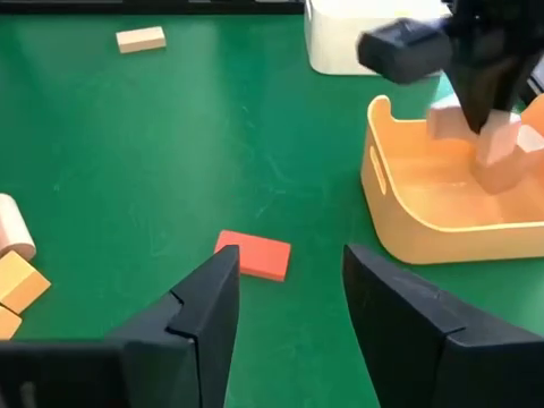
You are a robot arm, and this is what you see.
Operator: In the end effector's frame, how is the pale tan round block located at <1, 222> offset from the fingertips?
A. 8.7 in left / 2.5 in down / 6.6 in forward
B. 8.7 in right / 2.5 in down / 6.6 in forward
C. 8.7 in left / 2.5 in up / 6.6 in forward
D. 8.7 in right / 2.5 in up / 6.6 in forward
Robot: A. 8.7 in left / 2.5 in down / 6.6 in forward
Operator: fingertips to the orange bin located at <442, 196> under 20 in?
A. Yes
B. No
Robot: A. Yes
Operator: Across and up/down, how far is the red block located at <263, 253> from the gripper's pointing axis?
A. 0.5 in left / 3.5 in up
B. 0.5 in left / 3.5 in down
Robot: B. 0.5 in left / 3.5 in down
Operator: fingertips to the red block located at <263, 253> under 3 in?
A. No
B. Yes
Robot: A. No
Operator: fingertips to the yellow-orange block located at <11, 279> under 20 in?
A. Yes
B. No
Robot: A. Yes
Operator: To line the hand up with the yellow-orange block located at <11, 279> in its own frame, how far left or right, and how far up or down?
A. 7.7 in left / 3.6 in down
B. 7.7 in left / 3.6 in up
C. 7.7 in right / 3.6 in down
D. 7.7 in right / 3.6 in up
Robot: A. 7.7 in left / 3.6 in down
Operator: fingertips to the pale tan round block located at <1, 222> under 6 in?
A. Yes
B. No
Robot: B. No
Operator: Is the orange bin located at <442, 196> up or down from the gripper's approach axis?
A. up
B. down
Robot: B. down
